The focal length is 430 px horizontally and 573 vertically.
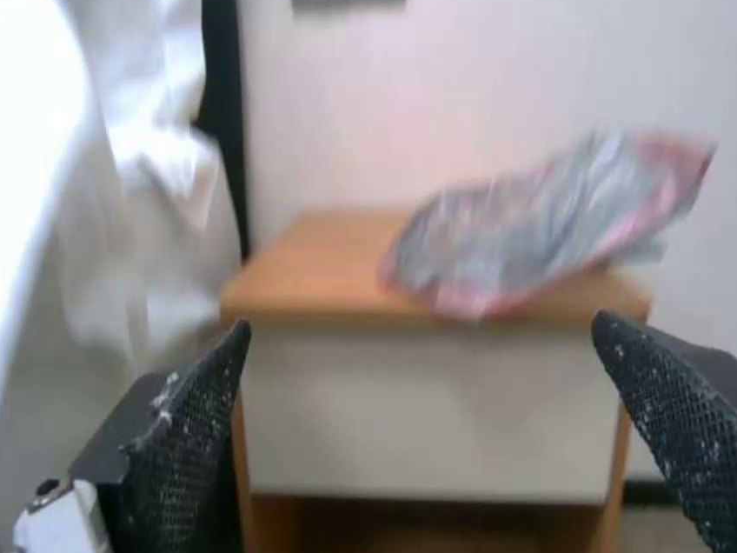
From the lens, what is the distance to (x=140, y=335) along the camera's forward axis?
0.825 feet

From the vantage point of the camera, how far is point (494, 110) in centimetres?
65.4

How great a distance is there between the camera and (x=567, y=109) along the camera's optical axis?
64.5 cm

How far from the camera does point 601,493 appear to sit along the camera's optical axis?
1.384 ft

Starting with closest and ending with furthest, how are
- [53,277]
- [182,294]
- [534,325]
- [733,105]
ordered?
1. [53,277]
2. [534,325]
3. [182,294]
4. [733,105]

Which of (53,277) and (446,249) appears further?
(446,249)

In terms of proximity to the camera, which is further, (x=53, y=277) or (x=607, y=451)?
(x=607, y=451)

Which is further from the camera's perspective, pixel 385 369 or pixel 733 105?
pixel 733 105

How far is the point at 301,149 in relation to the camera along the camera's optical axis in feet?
2.27

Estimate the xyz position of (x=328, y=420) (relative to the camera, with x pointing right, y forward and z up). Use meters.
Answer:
(-0.039, 0.425, -0.109)

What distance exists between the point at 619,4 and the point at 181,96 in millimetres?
616

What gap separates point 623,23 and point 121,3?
66.9 cm

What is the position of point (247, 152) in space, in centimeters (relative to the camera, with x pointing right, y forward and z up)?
(-19.5, 70.0, 15.0)

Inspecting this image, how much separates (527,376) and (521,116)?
374 mm

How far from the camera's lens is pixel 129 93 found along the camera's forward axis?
0.48 metres

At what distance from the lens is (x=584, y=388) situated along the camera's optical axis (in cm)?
39.4

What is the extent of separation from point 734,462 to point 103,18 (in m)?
0.58

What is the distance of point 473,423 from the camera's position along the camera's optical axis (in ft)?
1.35

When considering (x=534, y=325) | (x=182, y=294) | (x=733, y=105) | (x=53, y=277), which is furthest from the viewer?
(x=733, y=105)

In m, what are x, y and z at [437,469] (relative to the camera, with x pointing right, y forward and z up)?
(0.072, 0.427, -0.149)

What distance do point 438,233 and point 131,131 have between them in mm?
335

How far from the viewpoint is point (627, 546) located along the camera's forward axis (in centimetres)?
69.7

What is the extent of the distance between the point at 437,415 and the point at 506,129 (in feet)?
1.30
